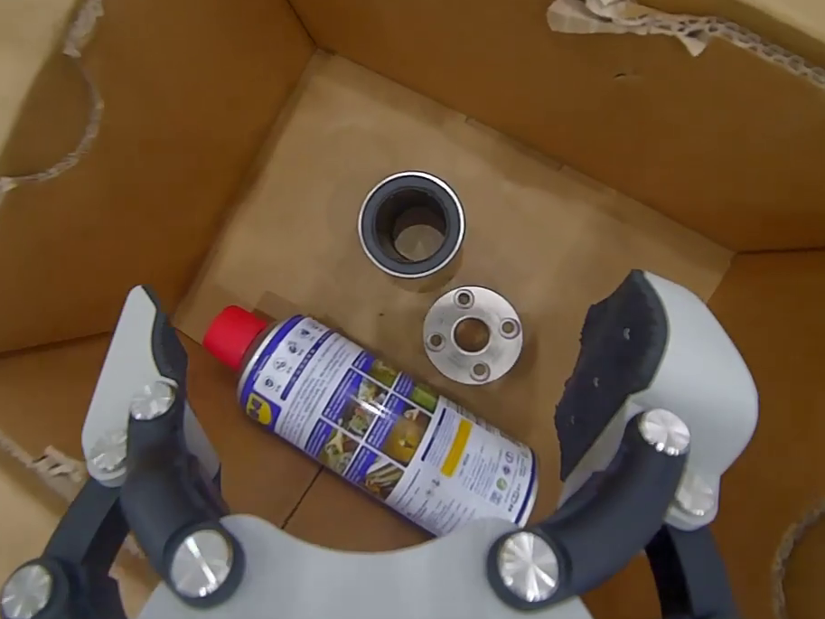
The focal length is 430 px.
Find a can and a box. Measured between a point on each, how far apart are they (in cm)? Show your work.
Can: at (357, 414), depth: about 21.4 cm
Box: at (116, 50), depth: about 16.0 cm
Offset in the image plane: about 18.0 cm
Depth offset = 21.4 - 16.0 = 5.4 cm
Distance = sqrt(offset in the image plane^2 + depth offset^2) = sqrt(18.0^2 + 5.4^2) = 18.8 cm
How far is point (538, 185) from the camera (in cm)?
25.9
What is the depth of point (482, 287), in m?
0.265
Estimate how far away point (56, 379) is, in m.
0.190
